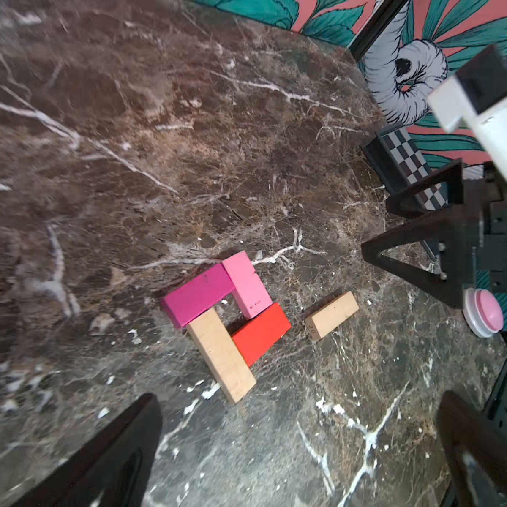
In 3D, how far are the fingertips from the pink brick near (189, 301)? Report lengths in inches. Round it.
Looks like 7 inches.
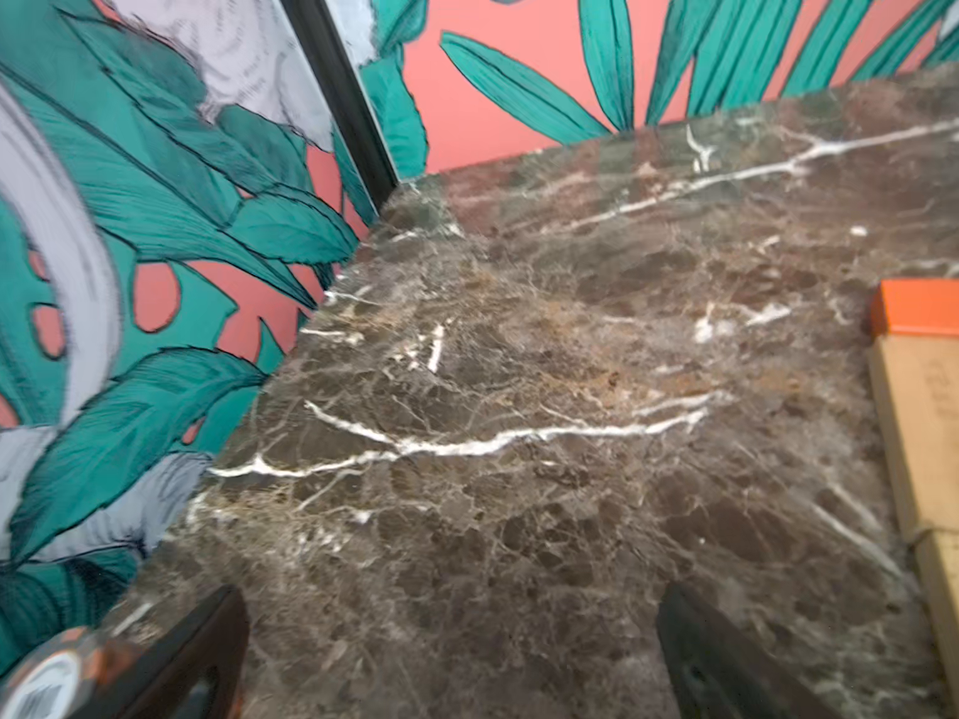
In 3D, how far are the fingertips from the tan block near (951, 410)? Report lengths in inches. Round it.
Looks like 7 inches.
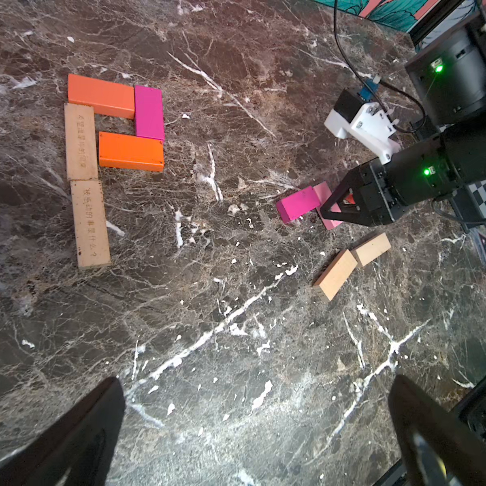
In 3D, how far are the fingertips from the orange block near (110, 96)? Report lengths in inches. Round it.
Looks like 12 inches.
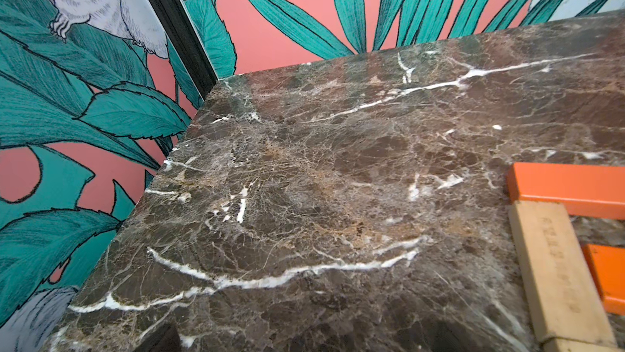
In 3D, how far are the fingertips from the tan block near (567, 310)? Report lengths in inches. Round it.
Looks like 5 inches.
